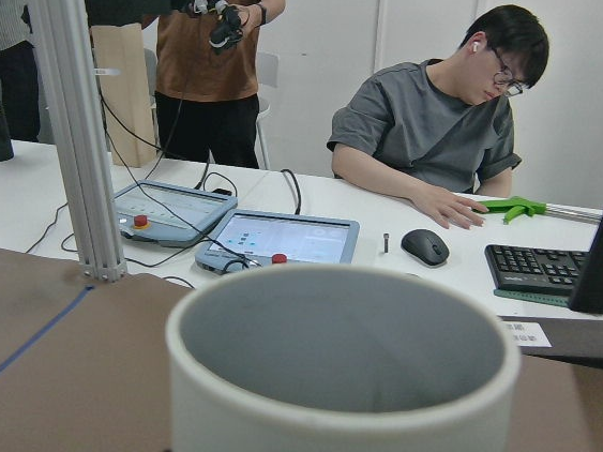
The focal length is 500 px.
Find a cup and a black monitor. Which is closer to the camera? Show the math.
Cup: at (298, 358), depth ≈ 16.8 cm
Black monitor: at (598, 291), depth ≈ 60.6 cm
Depths: 16.8 < 60.6
Closer: cup
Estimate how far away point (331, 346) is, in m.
0.167
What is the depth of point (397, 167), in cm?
139.2
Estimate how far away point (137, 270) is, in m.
0.972
